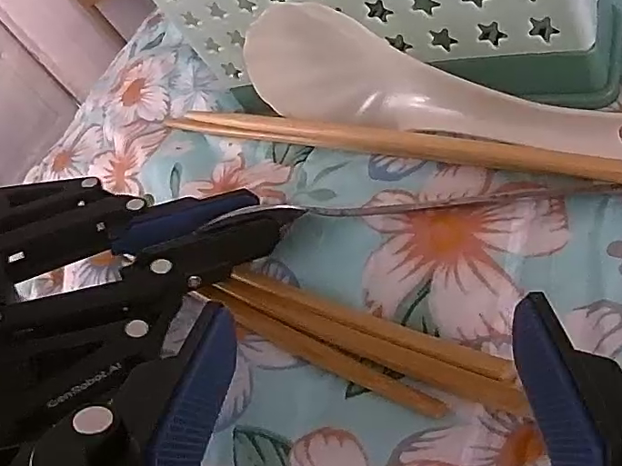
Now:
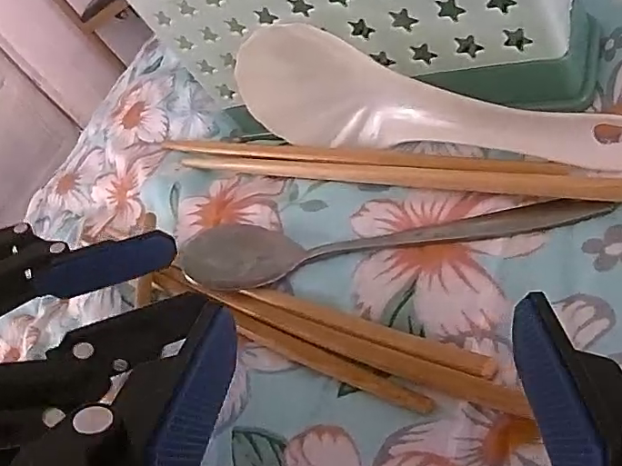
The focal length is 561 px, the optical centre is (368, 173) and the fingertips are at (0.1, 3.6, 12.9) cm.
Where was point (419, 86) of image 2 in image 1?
[436, 73]
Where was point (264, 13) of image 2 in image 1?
out of view
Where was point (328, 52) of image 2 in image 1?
[342, 33]
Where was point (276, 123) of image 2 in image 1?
[284, 105]
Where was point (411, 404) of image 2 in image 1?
[423, 408]
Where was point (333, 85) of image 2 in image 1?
[345, 68]
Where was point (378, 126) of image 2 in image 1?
[391, 113]
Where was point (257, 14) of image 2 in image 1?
out of view
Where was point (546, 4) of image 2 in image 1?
out of view
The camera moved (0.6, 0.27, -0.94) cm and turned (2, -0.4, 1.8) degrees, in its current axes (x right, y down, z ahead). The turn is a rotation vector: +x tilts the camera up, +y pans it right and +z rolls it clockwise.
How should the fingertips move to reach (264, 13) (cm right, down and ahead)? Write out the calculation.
In image 1: out of view, so can't triangulate
Depth ≈ 21.0 cm
Right of the camera ≈ -4.1 cm
Down from the camera ≈ -6.3 cm
Offset = (right, down, depth) - fingertips = (-4.1, -6.3, 21.0) - (0.1, 3.6, 12.9) = (-4.2, -9.9, 8.1) cm
If I closed now, would that point be between the fingertips? no
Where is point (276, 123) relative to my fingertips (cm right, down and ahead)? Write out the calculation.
In image 1: (284, 105)
Lens distortion: small
Without the rotation = (284, 105) rotated by (-2, 0.4, -1.8) degrees = (287, 127)
Parallax in x = 287 - 276 = 11 px
Pixels from centre = 287 - 368 = -81 px
Depth = (focal length · move right - pixels from centre · move ahead) / parallax = (561 · 0.6 - (-81) · (-0.94)) / 11 = (336.6 - 76.14) / 11 = 260.46 / 11 = 23.7 cm
Right of the camera = (x - centre x) · depth / focal length = (276 - 368) · 23.7 / 561 = -3.9 cm
Down from the camera = (y - centre y) · depth / focal length = (123 - 173) · 23.7 / 561 = -2.1 cm
Offset = (right, down, depth) - fingertips = (-3.9, -2.1, 23.7) - (0.1, 3.6, 12.9) = (-4.0, -5.7, 10.8) cm
If I closed now, would that point be between the fingertips? no
